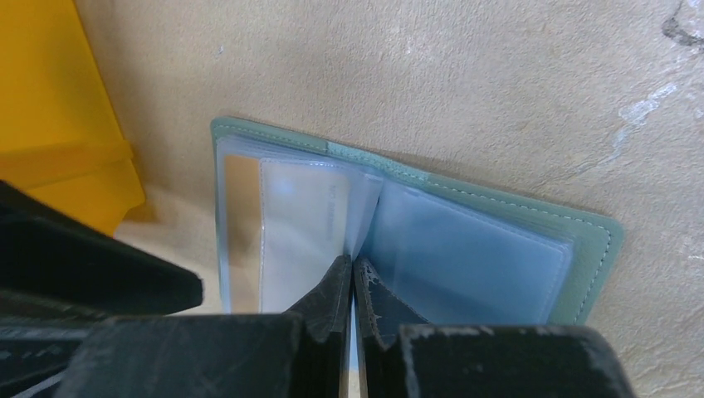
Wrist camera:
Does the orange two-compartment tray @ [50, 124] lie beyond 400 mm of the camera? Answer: no
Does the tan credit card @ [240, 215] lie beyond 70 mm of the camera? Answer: yes
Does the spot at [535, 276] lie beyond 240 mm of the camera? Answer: no
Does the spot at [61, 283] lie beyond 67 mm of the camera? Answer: yes
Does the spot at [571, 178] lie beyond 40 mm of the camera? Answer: yes
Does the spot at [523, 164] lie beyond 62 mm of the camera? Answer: yes
